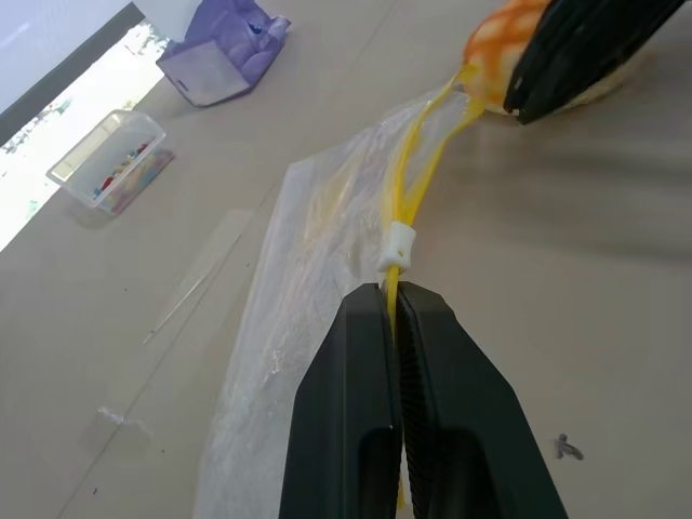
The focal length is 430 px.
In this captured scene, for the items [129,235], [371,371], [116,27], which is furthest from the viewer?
[116,27]

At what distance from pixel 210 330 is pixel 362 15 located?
0.327m

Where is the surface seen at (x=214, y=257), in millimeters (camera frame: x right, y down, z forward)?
(-84, -2, 271)

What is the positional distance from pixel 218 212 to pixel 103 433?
0.508 feet

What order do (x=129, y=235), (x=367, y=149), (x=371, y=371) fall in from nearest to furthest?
(x=371, y=371) < (x=367, y=149) < (x=129, y=235)

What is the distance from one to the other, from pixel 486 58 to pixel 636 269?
0.442 feet

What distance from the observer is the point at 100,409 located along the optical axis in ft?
0.771

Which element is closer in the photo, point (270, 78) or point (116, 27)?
point (270, 78)

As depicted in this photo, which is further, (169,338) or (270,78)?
(270,78)

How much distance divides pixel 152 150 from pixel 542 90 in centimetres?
34.2

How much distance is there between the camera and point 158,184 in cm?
39.1

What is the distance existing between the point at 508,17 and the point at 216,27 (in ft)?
0.877

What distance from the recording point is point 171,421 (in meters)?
0.205

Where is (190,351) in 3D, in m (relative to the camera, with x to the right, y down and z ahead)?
(-0.084, 0.049, 0.229)

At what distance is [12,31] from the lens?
580mm

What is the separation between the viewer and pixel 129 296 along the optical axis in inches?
11.52

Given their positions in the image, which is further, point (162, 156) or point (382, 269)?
point (162, 156)

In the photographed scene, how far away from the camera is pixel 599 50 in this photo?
152mm

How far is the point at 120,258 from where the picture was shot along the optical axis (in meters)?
0.337

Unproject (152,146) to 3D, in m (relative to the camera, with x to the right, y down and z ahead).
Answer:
(-0.179, -0.106, 0.390)

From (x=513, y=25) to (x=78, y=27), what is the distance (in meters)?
0.680

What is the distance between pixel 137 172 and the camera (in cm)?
39.4

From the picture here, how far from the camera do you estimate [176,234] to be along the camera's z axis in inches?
12.46
